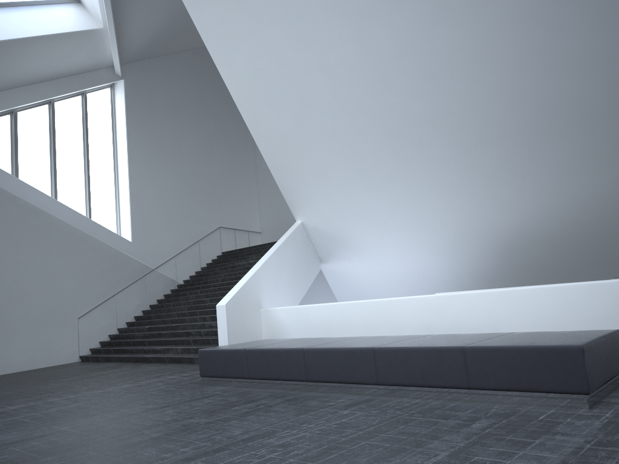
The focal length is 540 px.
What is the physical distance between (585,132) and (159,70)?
16504mm

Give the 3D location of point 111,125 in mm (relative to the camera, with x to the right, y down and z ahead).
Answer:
(-7041, -3773, 19066)

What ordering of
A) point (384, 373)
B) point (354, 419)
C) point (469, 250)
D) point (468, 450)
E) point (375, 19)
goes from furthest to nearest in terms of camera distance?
point (469, 250) → point (375, 19) → point (384, 373) → point (354, 419) → point (468, 450)

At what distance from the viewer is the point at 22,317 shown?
14434 mm

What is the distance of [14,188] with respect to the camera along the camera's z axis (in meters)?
14.8

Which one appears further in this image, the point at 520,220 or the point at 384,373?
the point at 520,220

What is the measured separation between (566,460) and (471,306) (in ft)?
20.0

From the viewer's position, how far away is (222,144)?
954 inches

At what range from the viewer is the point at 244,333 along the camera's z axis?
12210 mm

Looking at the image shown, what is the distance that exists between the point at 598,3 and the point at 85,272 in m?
14.8

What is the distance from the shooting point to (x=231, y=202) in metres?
24.2

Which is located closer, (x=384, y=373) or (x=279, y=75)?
(x=384, y=373)

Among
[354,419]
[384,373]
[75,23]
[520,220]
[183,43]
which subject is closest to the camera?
[354,419]

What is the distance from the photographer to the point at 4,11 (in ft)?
44.6

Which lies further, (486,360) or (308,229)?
(308,229)

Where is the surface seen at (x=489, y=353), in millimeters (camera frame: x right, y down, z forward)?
(1807, 1218, 5388)

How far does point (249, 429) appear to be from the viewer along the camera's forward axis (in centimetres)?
521

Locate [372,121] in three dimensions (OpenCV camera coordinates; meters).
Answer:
(1.37, -2.41, 11.72)

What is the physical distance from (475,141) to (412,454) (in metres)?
7.92

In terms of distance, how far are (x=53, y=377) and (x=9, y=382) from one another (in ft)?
2.85

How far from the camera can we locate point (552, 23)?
7.98 metres

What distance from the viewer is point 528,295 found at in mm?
8853

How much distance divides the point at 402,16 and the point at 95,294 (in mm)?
12504
